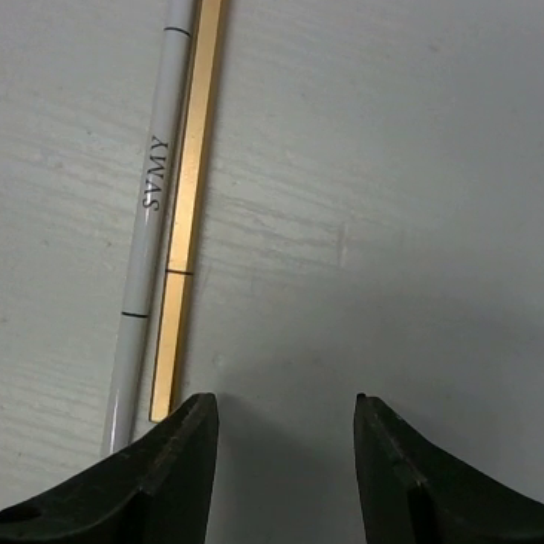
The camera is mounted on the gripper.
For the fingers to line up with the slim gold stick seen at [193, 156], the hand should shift 23 mm left.
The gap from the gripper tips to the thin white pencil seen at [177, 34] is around 100 mm.
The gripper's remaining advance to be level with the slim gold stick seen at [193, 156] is 48 mm.
